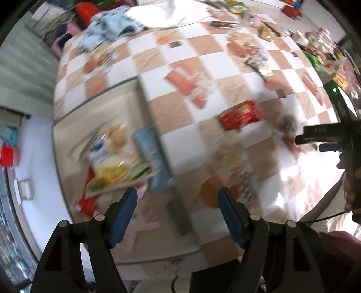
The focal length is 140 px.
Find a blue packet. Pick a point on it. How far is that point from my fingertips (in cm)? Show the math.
Where the fingertips would meet: pixel (177, 189), depth ~ 13.1 cm
Blue packet: pixel (151, 153), depth ~ 18.6 cm
Forward = object depth - fingertip depth = 18.6 - 13.1 = 5.5 cm
Right of the fingertips ~ -3.5 cm
Down from the fingertips ~ -3.5 cm
Total distance = sqrt(forward**2 + right**2 + down**2) = sqrt(5.5**2 + (-3.5)**2 + (-3.5)**2) = 7.4 cm
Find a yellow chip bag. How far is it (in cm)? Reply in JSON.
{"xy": [108, 162], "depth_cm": 15.0}
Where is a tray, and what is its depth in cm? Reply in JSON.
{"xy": [134, 105], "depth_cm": 21.0}
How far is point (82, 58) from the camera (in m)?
0.23
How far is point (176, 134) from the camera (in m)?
0.20
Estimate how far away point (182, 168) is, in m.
0.20
